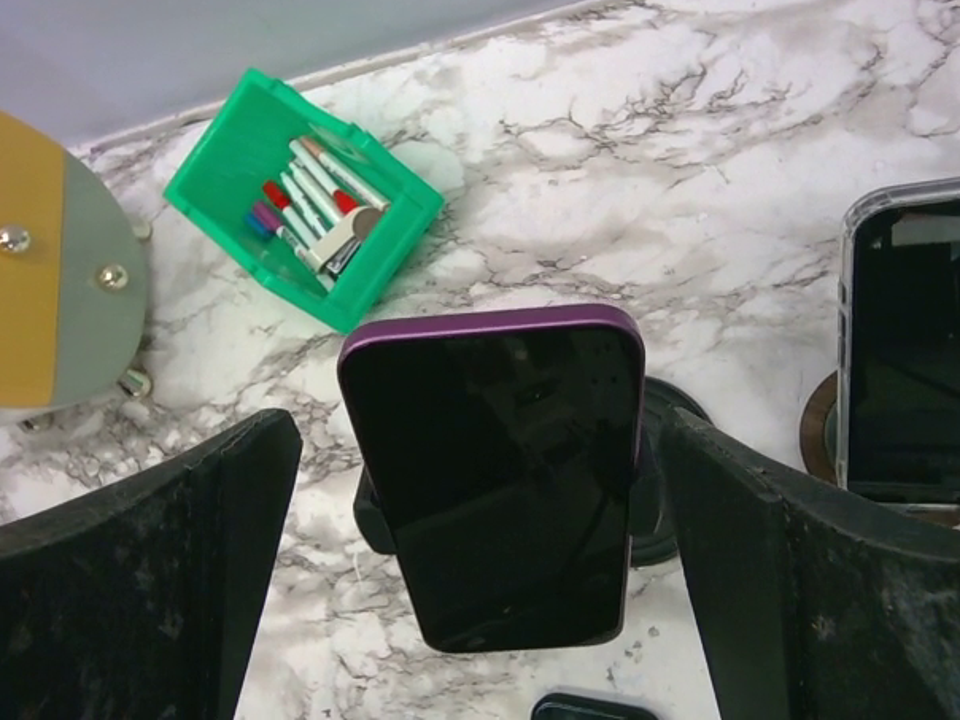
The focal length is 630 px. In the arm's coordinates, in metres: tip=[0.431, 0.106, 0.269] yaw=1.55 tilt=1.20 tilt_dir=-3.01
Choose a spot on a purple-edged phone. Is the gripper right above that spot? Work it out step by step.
Purple-edged phone: at (498, 418)
Going straight down, the gripper lands at: (473, 424)
Gap right in the picture ≈ 0.006 m
Gap up in the picture ≈ 0.001 m
Picture right, in the arm's axes = (cos(yaw), sin(yaw)) = (cos(1.55), sin(1.55)) = (0.021, 1.000)
Picture up, in the arm's axes = (-sin(yaw), cos(yaw)) = (-1.000, 0.021)
Move = gap right × picture right + gap up × picture up = 0.006 × (0.021, 1.000) + 0.001 × (-1.000, 0.021) = (-0.001, 0.006) m
New position = tip + move = (0.431, 0.106) + (-0.001, 0.006) = (0.430, 0.112) m
Distance to move = √((-0.001)² + 0.006²) = 0.006 m
Lined up (within 0.02 m)? 0.006 < 0.02, so yes
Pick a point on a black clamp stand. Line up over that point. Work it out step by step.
Black clamp stand: at (646, 528)
Going straight down, the gripper lands at: (473, 424)
Gap right in the picture ≈ 0.032 m
Gap up in the picture ≈ -0.024 m
Picture right, in the arm's axes = (cos(yaw), sin(yaw)) = (cos(1.55), sin(1.55)) = (0.021, 1.000)
Picture up, in the arm's axes = (-sin(yaw), cos(yaw)) = (-1.000, 0.021)
Move = gap right × picture right + gap up × picture up = 0.032 × (0.021, 1.000) + (-0.024) × (-1.000, 0.021) = (0.025, 0.031) m
New position = tip + move = (0.431, 0.106) + (0.025, 0.031) = (0.456, 0.137) m
Distance to move = √(0.025² + 0.031²) = 0.040 m
Lined up before moving (within 0.02 m)? 0.040 ≥ 0.02, so no
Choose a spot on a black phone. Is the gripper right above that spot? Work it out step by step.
Black phone: at (922, 267)
Going straight down, the gripper lands at: (473, 424)
Gap right in the picture ≈ 0.122 m
Gap up in the picture ≈ 0.057 m
Picture right, in the arm's axes = (cos(yaw), sin(yaw)) = (cos(1.55), sin(1.55)) = (0.021, 1.000)
Picture up, in the arm's axes = (-sin(yaw), cos(yaw)) = (-1.000, 0.021)
Move = gap right × picture right + gap up × picture up = 0.122 × (0.021, 1.000) + 0.057 × (-1.000, 0.021) = (-0.054, 0.123) m
New position = tip + move = (0.431, 0.106) + (-0.054, 0.123) = (0.377, 0.229) m
Distance to move = √((-0.054)² + 0.123²) = 0.134 m
Lined up (within 0.02 m)? 0.134 ≥ 0.02, so no
